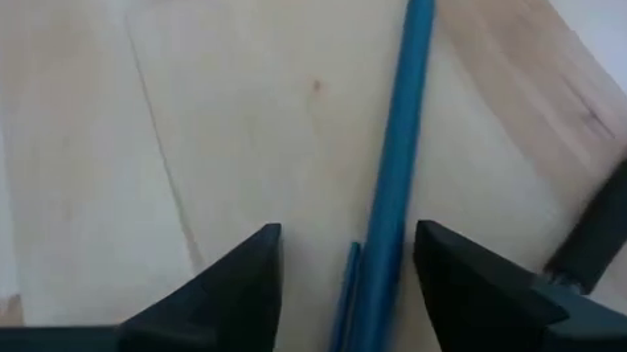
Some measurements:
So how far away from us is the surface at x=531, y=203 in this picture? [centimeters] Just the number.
10.7
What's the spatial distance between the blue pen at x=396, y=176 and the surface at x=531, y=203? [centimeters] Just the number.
3.4
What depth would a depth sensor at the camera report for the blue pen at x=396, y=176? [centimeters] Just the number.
10.6
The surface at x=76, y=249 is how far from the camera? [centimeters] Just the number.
10.6
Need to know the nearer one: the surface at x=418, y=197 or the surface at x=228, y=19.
surface at x=418, y=197
